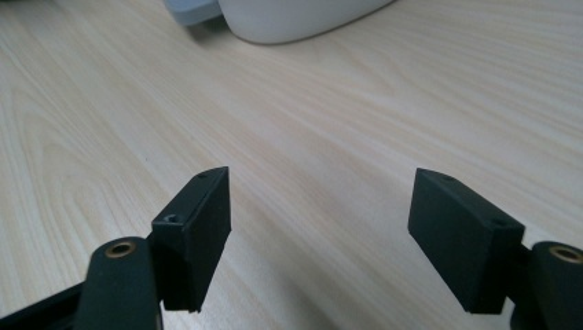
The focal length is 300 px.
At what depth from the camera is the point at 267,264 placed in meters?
0.130

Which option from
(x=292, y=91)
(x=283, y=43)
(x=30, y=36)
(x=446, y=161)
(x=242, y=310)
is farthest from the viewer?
(x=30, y=36)

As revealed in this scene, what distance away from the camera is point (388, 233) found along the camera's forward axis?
131mm

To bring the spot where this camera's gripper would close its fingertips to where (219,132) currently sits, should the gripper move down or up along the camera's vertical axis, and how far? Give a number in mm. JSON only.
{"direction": "up", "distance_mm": 26}

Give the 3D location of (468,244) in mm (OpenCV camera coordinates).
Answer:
(43, 19, 72)

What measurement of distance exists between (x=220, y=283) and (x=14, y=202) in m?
0.137

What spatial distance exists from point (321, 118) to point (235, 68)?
0.260ft

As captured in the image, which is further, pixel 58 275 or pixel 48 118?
pixel 48 118

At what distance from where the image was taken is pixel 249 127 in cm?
17.7

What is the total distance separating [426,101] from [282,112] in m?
0.084

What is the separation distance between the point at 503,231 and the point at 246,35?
208mm

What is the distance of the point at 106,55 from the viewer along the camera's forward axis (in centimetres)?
24.3

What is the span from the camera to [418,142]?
156 millimetres

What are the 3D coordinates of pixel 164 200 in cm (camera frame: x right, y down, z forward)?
(-6.7, 1.9, 15.7)

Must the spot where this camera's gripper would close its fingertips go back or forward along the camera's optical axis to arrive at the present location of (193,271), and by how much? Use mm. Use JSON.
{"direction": "back", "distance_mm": 44}

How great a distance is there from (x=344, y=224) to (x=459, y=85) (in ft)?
0.365

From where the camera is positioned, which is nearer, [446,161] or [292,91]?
[446,161]

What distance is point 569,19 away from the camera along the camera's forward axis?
193mm

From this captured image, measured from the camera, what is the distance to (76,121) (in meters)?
0.202

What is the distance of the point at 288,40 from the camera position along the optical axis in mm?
216

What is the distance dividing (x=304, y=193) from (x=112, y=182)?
0.110m

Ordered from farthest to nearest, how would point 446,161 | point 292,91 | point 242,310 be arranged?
point 292,91 > point 446,161 > point 242,310

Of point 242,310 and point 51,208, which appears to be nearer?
point 242,310

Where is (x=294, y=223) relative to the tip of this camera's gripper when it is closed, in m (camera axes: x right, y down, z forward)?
(-0.007, 0.021, 0.027)

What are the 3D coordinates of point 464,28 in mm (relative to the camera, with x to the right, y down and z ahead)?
(118, -93, 203)

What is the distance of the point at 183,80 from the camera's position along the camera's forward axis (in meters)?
0.210

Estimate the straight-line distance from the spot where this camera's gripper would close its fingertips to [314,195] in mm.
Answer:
35
